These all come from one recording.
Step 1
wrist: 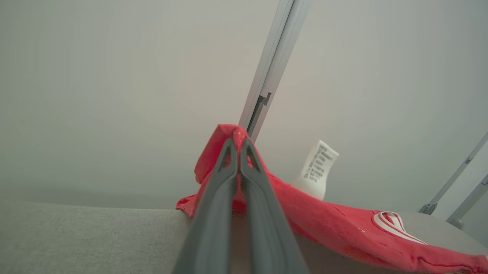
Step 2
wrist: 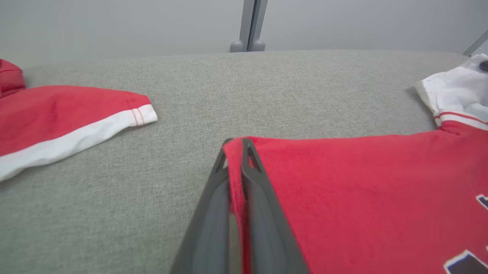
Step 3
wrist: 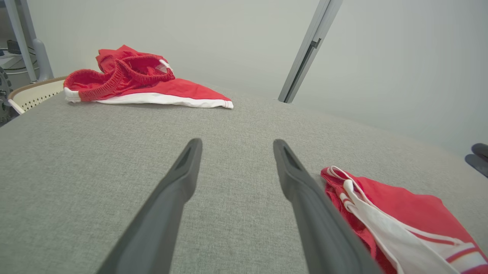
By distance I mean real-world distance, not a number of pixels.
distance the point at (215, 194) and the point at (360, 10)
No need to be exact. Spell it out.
Seventy-two centimetres
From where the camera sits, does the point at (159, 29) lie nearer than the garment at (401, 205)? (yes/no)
No
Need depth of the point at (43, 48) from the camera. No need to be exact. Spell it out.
Seventy-one centimetres
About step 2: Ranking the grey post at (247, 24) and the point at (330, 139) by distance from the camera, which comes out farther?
The grey post at (247, 24)
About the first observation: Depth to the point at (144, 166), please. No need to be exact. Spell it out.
Forty-seven centimetres
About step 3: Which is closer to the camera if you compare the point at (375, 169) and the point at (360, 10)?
The point at (375, 169)
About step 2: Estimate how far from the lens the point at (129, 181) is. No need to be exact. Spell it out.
Thirteen centimetres
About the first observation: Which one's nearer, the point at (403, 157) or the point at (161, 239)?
The point at (161, 239)
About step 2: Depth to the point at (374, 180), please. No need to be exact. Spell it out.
Fourteen centimetres
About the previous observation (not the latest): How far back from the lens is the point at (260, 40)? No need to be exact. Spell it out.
Fifty-six centimetres
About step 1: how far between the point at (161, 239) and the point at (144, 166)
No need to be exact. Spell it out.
Thirty-two centimetres
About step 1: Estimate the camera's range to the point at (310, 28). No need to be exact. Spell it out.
Forty-two centimetres
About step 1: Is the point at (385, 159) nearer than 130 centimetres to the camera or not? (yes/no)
Yes
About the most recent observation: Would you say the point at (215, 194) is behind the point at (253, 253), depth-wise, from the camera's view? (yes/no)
Yes
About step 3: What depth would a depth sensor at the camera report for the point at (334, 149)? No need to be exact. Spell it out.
Thirty-four centimetres
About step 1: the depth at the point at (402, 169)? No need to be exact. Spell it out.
Seventy centimetres
